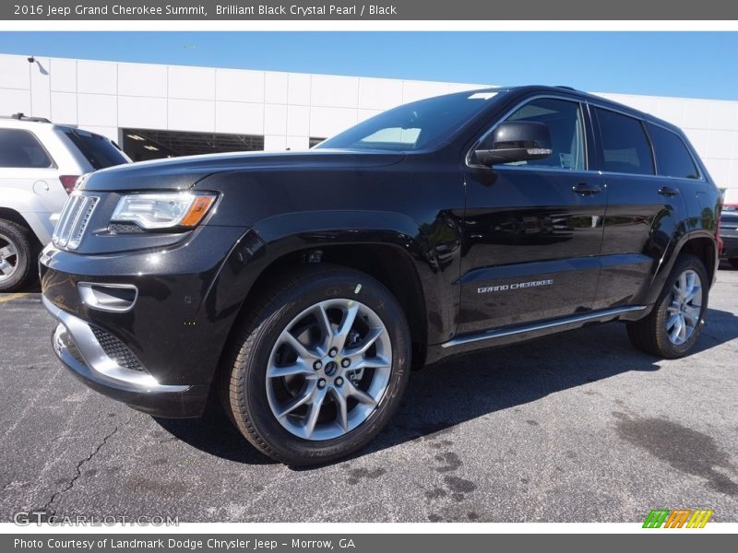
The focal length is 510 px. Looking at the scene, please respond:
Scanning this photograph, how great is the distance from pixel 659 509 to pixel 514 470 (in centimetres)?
57

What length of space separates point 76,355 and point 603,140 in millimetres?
3381

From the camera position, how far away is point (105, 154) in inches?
231

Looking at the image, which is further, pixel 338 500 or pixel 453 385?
pixel 453 385

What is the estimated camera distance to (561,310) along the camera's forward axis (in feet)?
10.1

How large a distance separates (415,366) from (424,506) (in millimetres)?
788

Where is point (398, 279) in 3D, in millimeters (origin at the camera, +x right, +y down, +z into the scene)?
(142, 16, 2475)

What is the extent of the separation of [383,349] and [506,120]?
1505mm

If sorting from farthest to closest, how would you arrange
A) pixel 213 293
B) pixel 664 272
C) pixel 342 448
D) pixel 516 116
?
pixel 664 272, pixel 516 116, pixel 342 448, pixel 213 293

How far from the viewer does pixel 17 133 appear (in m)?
5.52

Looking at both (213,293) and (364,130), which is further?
(364,130)

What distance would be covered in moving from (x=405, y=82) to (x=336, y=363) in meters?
21.7

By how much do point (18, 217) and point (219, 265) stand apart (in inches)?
192

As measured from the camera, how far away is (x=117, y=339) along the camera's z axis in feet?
6.35

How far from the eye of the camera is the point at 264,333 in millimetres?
2002

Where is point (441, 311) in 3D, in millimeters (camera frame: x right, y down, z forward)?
(356, 175, 2486)

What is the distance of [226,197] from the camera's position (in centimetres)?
192

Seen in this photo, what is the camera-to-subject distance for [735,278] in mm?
9641

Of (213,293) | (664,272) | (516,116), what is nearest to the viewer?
(213,293)

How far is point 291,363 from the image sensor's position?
7.33 ft

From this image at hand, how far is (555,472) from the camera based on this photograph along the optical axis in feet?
7.39

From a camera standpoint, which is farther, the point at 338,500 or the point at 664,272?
the point at 664,272

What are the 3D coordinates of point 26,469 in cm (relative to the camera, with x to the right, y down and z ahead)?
(-145, 82, 213)
